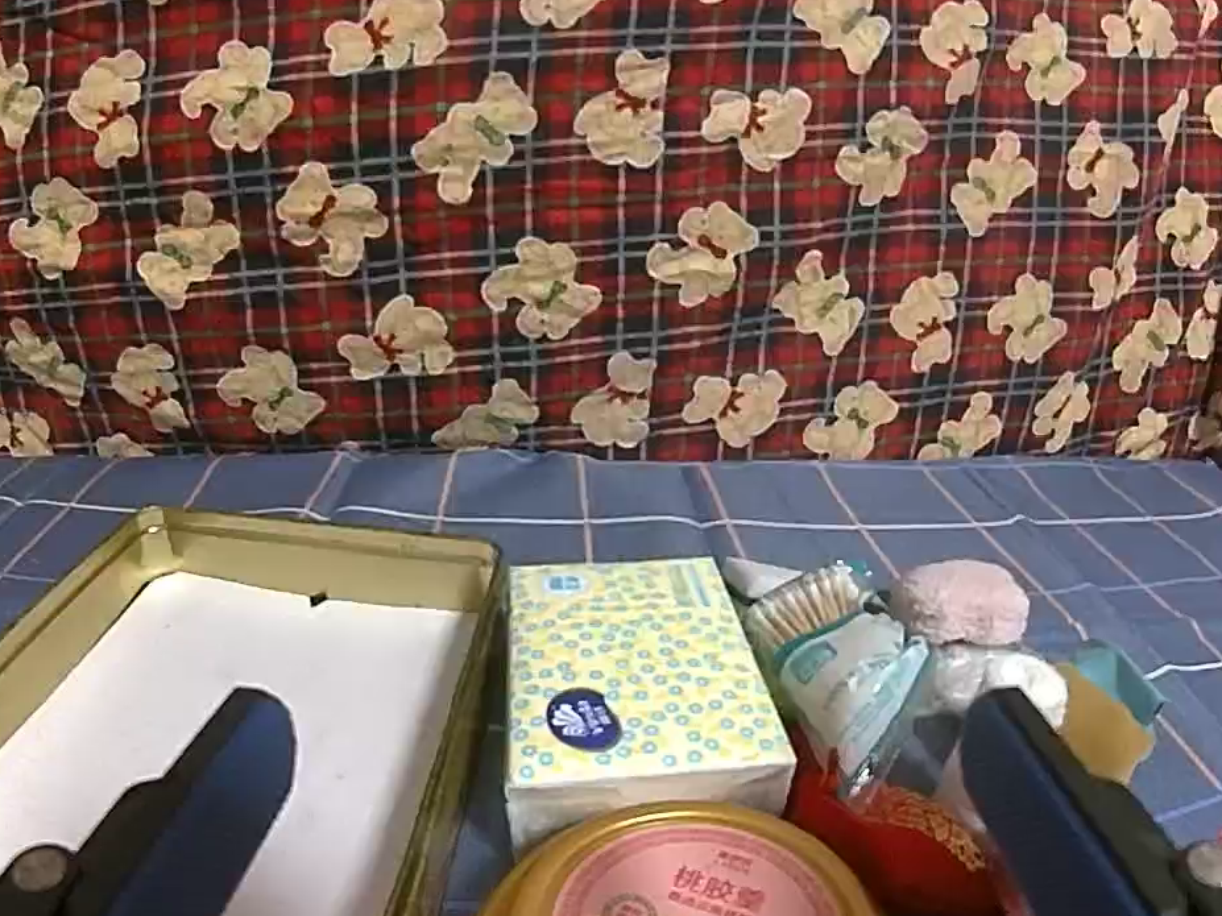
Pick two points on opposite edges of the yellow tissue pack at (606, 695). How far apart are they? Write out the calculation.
Actual size ≈ 9.0 cm
Edge pixels: (506, 710), (761, 672)
Apparent size = √((761 − 506)² + (710 − 672)²) = 258 px
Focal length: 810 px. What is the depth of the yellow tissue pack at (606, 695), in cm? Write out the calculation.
Depth = focal length × actual size / apparent size = 810 × 9.0 / 258 = 28.3 cm
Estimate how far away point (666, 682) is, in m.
0.271
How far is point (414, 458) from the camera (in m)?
0.550
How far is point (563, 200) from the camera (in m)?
0.493
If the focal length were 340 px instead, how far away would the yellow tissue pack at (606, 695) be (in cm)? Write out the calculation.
Depth = focal length × actual size / apparent size = 340 × 9.0 / 258 = 11.9 cm
